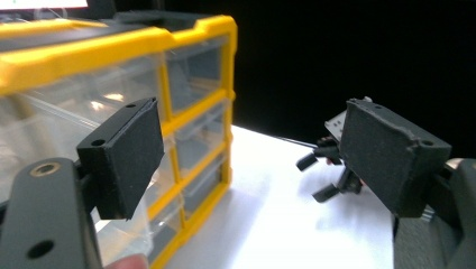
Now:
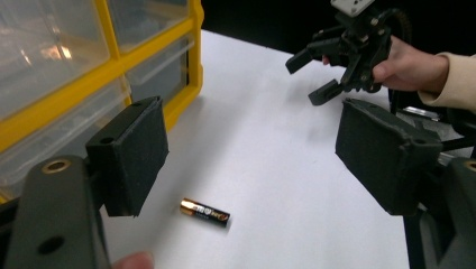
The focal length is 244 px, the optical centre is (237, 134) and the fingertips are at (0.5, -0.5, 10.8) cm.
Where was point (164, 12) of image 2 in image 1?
[207, 139]
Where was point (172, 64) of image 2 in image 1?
[210, 176]
